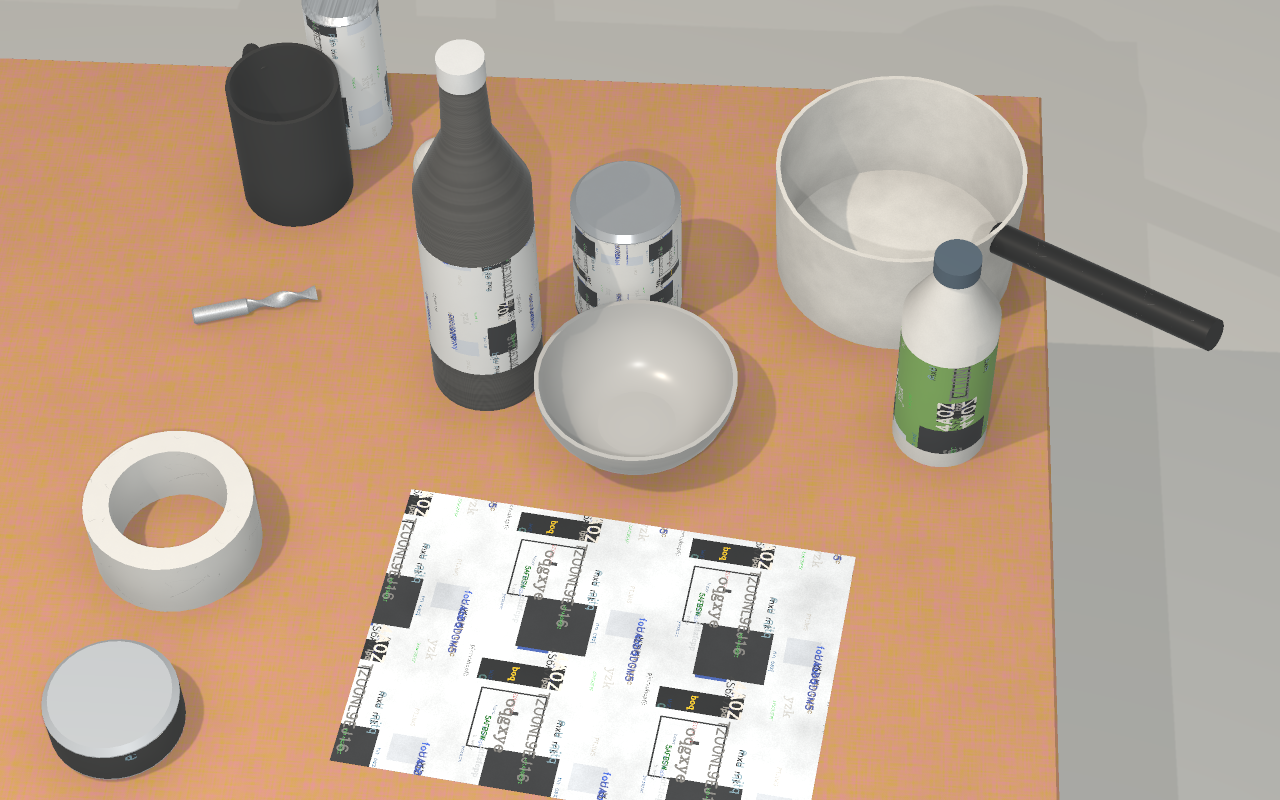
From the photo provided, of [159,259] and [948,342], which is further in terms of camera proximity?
[159,259]

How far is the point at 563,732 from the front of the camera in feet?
5.794

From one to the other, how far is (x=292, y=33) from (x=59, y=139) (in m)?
1.082

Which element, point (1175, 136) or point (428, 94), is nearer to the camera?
point (428, 94)

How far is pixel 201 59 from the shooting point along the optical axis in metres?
3.116

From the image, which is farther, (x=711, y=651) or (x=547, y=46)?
(x=547, y=46)

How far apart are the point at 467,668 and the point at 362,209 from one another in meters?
0.397

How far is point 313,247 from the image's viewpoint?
201.1 centimetres

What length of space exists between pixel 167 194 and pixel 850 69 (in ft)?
3.972

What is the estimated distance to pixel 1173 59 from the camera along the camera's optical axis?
10.147 feet

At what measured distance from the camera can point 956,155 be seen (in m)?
2.010

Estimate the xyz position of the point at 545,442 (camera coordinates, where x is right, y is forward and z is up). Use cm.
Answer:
(-6.3, 190.3, -2.8)

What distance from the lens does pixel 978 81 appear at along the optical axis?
121.16 inches

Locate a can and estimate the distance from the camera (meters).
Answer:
(626, 236), 1.869 meters

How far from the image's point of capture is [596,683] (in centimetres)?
178.7

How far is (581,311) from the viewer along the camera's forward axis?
1954 millimetres

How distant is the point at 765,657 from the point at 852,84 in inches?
16.70

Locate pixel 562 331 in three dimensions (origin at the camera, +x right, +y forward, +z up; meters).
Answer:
(-0.052, 1.896, 0.046)
